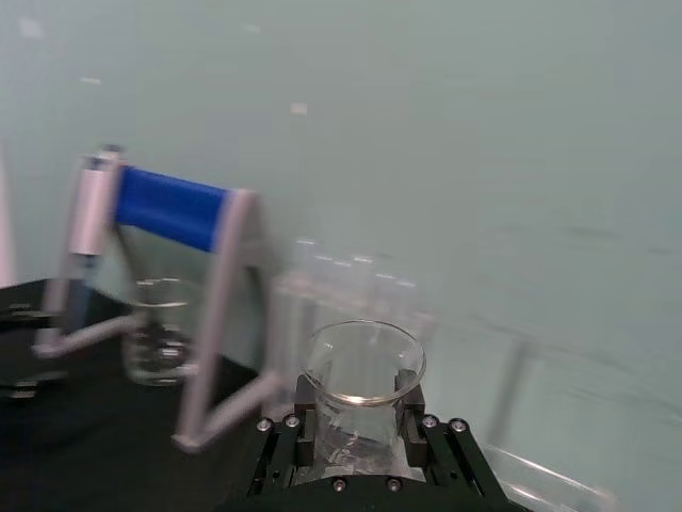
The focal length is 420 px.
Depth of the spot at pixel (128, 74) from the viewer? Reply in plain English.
The camera is separated from the spot at pixel (128, 74) by 24.2 in.

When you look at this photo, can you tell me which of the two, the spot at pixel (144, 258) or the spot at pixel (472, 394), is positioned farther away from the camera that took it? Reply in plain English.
Measured from the camera, the farther of the spot at pixel (144, 258) and the spot at pixel (472, 394) is the spot at pixel (144, 258).

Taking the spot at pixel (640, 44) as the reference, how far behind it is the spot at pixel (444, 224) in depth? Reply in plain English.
The range offset of the spot at pixel (444, 224) beyond the spot at pixel (640, 44) is 4.2 in.

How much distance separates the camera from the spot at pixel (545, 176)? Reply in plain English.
The depth of the spot at pixel (545, 176) is 13.9 in.

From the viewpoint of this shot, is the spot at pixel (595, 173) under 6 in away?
nope

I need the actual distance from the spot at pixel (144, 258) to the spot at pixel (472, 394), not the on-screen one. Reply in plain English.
A straight line from the spot at pixel (144, 258) to the spot at pixel (472, 394) would be 21.7 in long.

